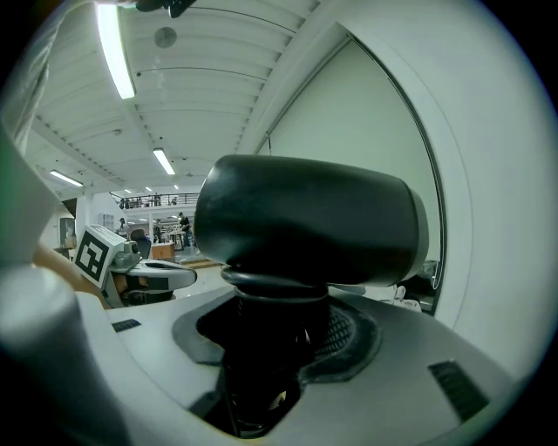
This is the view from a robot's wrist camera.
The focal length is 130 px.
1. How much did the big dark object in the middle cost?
Can't tell from the photo.
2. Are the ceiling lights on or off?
They are on.
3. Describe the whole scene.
A large black, barrel-shaped object, which looks like a hair dryer, fills the middle of this wide-angle view, above a pale surface with dark fittings. Behind it is a large, bright indoor space with a white ceiling and strip lights. On the left there is a black-and-white square marker on a panel, with desks and other equipment farther back.
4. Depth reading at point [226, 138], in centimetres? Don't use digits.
two hundred thirty-nine centimetres
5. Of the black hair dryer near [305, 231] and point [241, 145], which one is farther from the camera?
point [241, 145]
